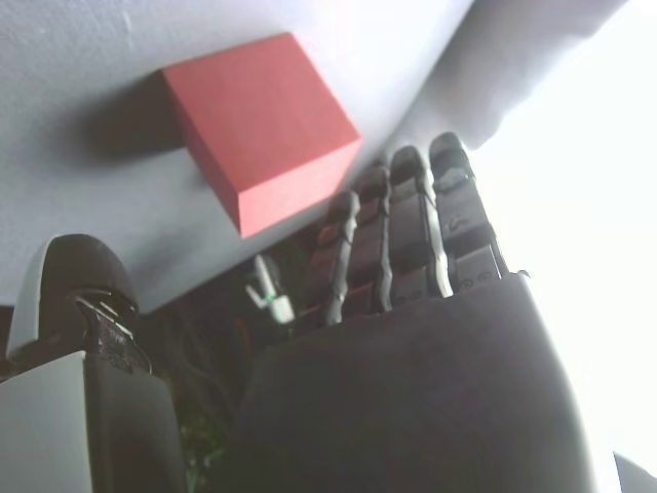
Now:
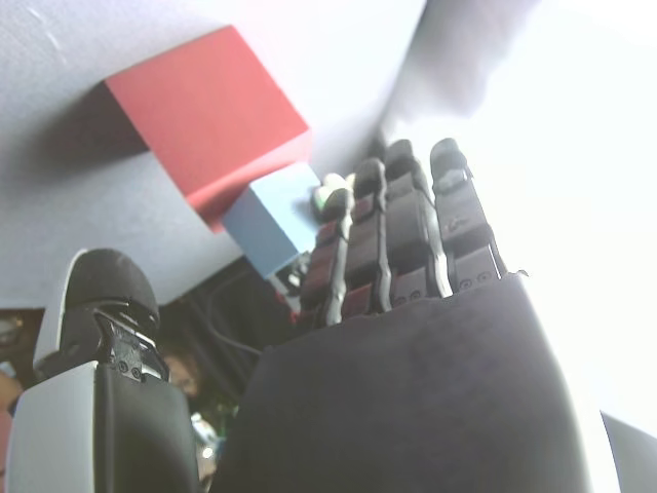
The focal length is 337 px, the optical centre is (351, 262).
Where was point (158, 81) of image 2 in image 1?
[217, 77]
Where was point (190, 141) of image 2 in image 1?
[247, 138]
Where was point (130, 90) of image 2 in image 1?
[188, 82]
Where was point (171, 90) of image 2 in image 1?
[230, 87]
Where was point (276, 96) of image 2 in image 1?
[331, 104]
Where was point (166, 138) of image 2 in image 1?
[223, 133]
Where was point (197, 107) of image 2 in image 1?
[255, 106]
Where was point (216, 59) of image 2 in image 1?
[274, 62]
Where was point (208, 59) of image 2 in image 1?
[267, 61]
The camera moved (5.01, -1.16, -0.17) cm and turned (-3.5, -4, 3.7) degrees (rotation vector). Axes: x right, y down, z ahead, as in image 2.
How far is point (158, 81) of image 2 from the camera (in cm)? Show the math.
Match in image 1: (217, 77)
Lens distortion: small
Corrected for the turn = (217, 77) rotated by (3.5, 4, -3.7) degrees = (227, 63)
Disparity in x = 227 - 158 = 69 px
Pixels from centre = 227 - 351 = -124 px
Depth = (focal length × move right - pixels from centre × move ahead) / disparity = (337 × 5.01 - (-124) × (-0.17)) / 69 = (1688.37 - 21.08) / 69 = 1667.29 / 69 = 24.2 cm
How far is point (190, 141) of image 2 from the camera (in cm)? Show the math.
Match in image 1: (247, 138)
Lens distortion: small
Corrected for the turn = (247, 138) rotated by (3.5, 4, -3.7) degrees = (262, 123)
Disparity in x = 262 - 190 = 72 px
Pixels from centre = 262 - 351 = -89 px
Depth = (focal length × move right - pixels from centre × move ahead) / disparity = (337 × 5.01 - (-89) × (-0.17)) / 72 = (1688.37 - 15.13) / 72 = 1673.24 / 72 = 23.2 cm
